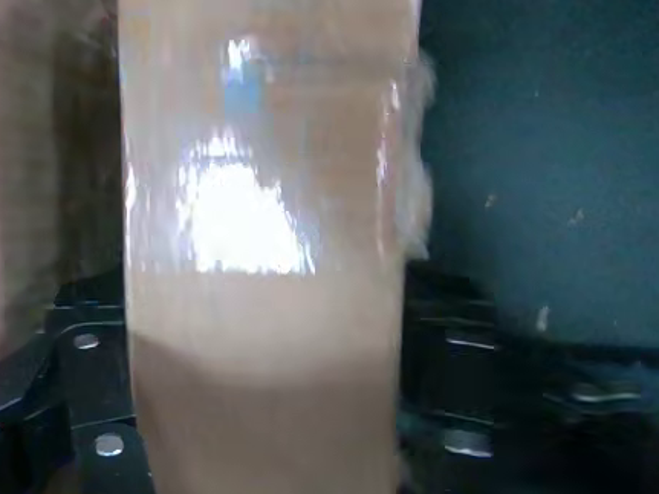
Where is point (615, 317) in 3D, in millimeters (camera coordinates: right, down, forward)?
(108, 27, 278)

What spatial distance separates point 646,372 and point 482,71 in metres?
0.132

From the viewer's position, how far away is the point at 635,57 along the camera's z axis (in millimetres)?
266

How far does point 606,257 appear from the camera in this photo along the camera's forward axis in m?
0.276

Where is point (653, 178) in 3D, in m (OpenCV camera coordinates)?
(0.118, -0.026, 0.270)

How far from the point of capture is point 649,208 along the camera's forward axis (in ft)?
0.892

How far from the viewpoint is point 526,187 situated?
275 mm

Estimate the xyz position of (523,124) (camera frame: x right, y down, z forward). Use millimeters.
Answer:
(73, -47, 273)

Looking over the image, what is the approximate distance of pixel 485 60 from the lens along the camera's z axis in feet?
0.896

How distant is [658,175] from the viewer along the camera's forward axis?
27.0 cm

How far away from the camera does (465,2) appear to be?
10.67 inches

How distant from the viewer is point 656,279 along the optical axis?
0.275 meters

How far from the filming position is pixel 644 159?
27.0 centimetres
